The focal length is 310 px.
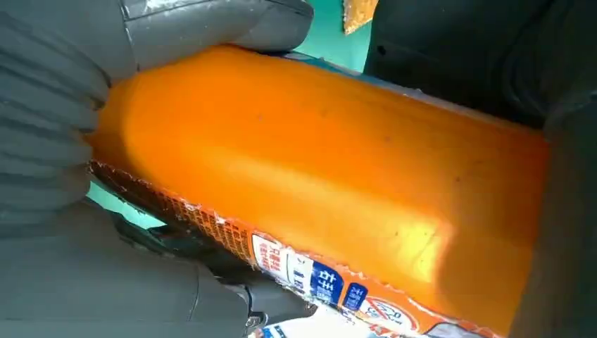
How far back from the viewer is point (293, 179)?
3.13 inches

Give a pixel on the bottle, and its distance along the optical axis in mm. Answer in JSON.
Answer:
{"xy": [316, 183], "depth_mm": 78}

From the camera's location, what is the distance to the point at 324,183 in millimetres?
78

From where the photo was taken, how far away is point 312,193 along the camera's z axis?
0.078 meters
